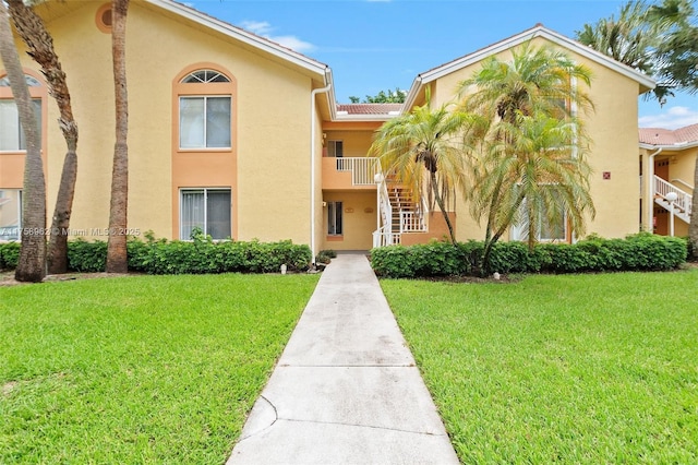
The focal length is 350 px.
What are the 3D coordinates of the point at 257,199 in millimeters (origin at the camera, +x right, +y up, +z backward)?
(-3027, 1105, -11469)

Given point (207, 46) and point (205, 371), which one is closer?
point (205, 371)

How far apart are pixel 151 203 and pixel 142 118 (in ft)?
9.23

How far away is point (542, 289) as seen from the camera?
317 inches

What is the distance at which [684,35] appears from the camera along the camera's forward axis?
11742mm

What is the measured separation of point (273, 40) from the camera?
36.1 feet

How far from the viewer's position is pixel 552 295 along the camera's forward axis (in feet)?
24.6

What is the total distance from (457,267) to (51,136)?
44.7ft

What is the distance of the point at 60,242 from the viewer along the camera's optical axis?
10406mm

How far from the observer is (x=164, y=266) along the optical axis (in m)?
10.5

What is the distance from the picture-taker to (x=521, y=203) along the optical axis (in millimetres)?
8227

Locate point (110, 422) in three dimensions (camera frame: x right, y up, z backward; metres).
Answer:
(-2.02, -1.62, -2.93)

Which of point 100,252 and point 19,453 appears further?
point 100,252

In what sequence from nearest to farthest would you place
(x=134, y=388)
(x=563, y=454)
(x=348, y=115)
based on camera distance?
(x=563, y=454) → (x=134, y=388) → (x=348, y=115)

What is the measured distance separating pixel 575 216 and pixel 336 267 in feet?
22.0

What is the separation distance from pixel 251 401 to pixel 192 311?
3.52 meters

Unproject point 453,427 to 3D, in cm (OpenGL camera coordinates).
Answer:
(87, -163, -288)

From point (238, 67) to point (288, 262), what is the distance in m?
6.66

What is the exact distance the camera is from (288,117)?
11.4m

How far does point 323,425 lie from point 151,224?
10743 millimetres

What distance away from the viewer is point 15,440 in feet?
8.99

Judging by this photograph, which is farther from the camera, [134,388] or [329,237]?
[329,237]

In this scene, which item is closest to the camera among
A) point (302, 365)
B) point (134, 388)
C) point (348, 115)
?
point (134, 388)
